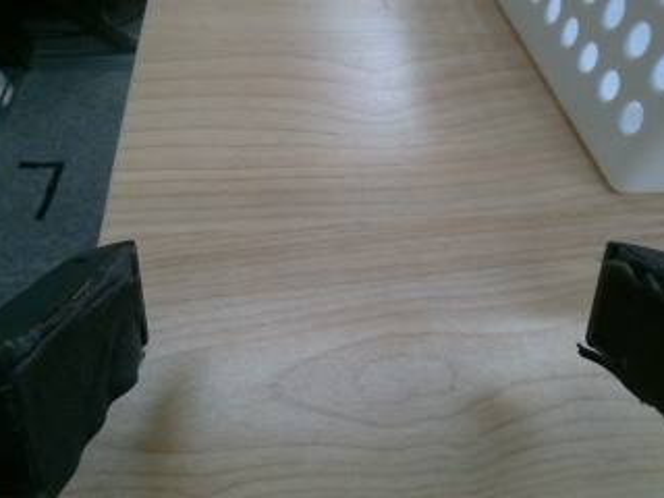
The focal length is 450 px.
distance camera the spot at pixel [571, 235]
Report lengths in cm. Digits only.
13.7

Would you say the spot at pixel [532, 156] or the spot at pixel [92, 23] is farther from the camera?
spot at pixel [92, 23]

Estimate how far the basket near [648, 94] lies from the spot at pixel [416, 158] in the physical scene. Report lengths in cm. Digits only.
6.6

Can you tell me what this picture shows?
A light wood-grain tabletop seen between two dark gripper fingers, with part of a white perforated container at the upper right and a grey floor with a dark mark at the left.

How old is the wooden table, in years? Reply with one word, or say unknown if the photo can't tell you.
Unknown

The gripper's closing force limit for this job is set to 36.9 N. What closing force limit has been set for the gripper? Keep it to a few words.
36.9 N

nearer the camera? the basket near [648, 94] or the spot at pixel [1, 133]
basket near [648, 94]

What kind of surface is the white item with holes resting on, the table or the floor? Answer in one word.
Table

